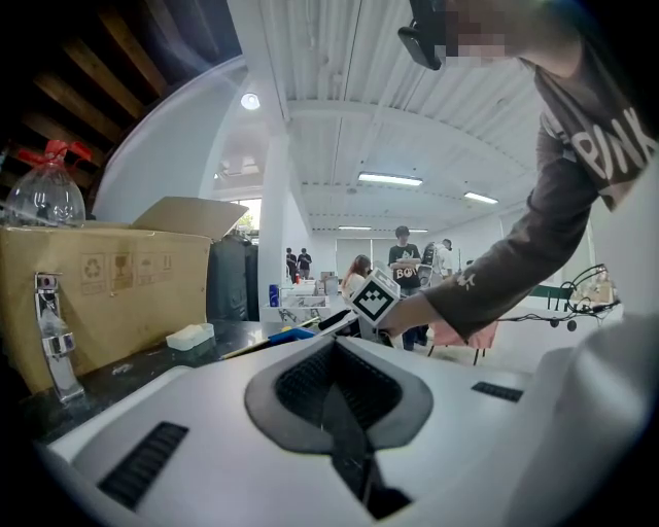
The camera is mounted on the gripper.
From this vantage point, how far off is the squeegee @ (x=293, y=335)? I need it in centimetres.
34.4 centimeters.
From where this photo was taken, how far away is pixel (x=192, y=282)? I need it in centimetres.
36.4 centimeters.
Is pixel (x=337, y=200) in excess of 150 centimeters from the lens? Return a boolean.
True
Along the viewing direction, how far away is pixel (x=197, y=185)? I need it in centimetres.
60.1 centimeters.
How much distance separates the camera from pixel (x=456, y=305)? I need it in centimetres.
22.2 centimeters.
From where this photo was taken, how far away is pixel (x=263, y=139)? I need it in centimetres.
243.5 centimeters.
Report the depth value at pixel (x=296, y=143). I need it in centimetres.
193.2 centimeters.
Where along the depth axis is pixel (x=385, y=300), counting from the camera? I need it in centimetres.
25.1 centimeters.
